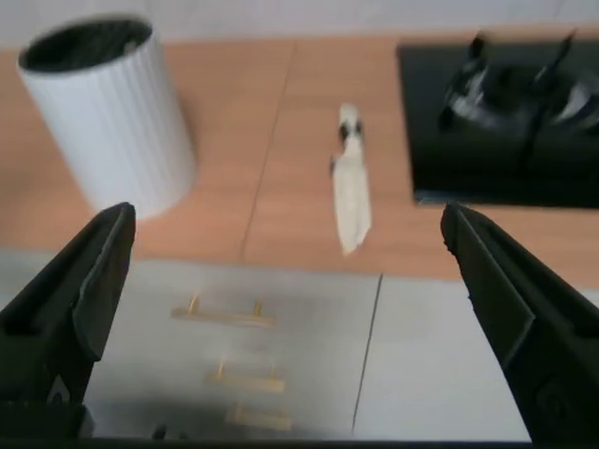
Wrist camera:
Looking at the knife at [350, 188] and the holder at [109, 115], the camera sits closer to the holder.
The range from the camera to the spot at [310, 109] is 25.4 inches.
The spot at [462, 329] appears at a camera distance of 22.0 inches.
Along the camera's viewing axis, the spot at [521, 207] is 19.6 inches out.
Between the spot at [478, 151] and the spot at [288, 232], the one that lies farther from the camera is the spot at [478, 151].
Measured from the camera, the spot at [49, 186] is 21.9 inches away.
